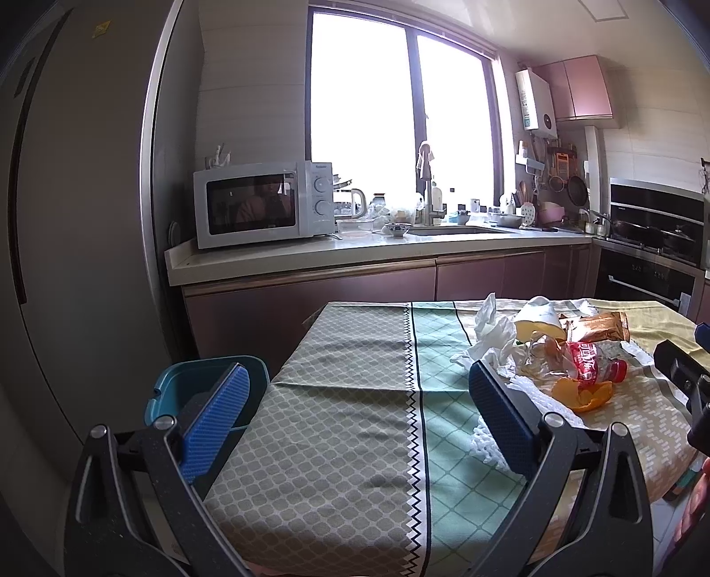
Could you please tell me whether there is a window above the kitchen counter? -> Yes, there is.
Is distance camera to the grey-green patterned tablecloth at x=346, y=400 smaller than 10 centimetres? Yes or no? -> No.
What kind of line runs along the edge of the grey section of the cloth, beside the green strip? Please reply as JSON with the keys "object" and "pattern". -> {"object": "tablecloth", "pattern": "zigzag"}
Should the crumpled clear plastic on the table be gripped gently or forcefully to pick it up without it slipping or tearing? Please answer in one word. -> Gently
